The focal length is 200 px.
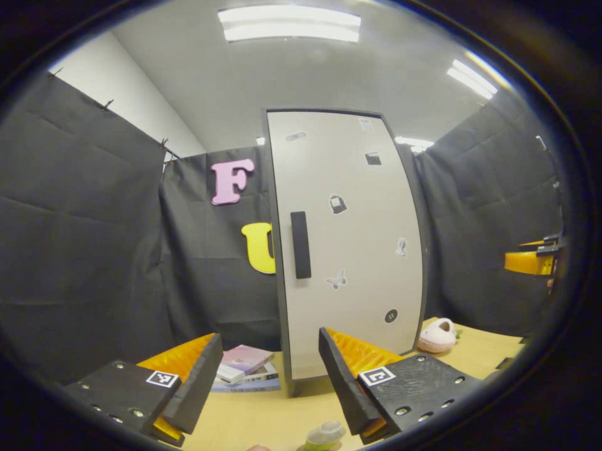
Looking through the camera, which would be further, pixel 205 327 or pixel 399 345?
pixel 205 327

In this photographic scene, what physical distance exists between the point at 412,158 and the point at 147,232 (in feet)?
6.37

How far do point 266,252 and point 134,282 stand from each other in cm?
72.3

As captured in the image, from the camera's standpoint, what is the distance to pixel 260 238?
107.6 cm

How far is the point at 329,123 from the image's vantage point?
0.50 meters

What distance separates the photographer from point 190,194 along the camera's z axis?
111.0 centimetres

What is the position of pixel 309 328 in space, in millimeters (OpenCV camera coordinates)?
(29, 265, 402)

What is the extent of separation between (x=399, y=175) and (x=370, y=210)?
0.473 ft

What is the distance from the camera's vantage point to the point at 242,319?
90.9 cm

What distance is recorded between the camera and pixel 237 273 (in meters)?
0.98

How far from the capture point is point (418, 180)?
131.5 cm

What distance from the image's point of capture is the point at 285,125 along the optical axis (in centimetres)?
49.0

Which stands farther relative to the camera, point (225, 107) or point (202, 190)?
point (225, 107)

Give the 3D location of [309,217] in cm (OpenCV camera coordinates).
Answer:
(1.9, -1.9, 44.1)

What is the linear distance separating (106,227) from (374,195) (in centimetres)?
104.2

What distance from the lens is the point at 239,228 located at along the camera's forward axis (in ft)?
3.56

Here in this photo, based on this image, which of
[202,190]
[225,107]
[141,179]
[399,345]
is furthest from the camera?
[225,107]

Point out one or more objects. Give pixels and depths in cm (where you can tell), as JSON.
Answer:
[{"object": "dark vertical handle", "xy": [300, 245], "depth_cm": 41.7}, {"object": "door", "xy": [348, 245], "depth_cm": 43.5}, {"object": "table", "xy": [254, 419]}, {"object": "pink plush", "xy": [438, 336]}]
